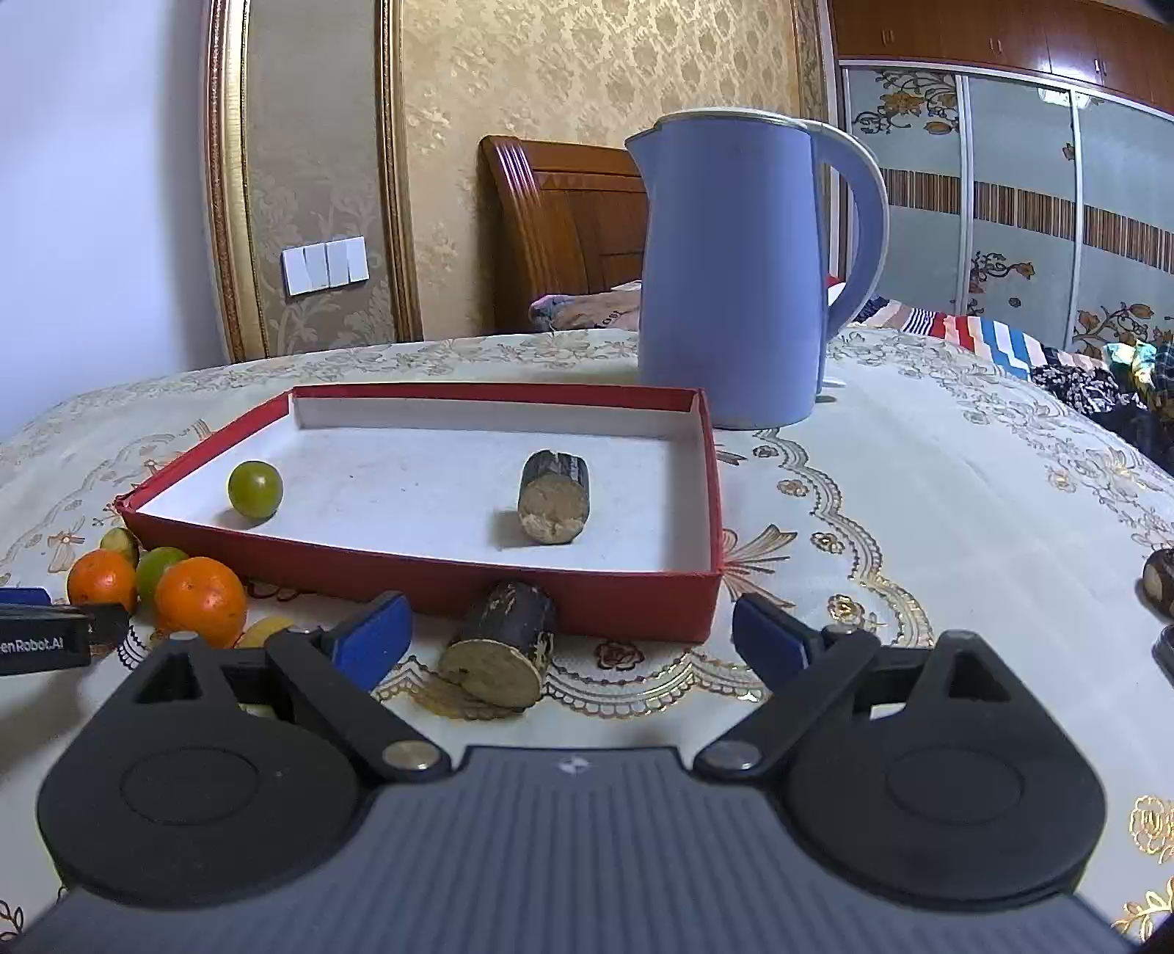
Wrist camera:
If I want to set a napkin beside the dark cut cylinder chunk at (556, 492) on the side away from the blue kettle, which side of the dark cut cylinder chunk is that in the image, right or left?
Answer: Left
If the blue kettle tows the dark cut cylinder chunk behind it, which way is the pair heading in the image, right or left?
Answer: Right
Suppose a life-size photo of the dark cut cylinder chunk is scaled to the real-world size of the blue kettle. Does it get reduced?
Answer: No
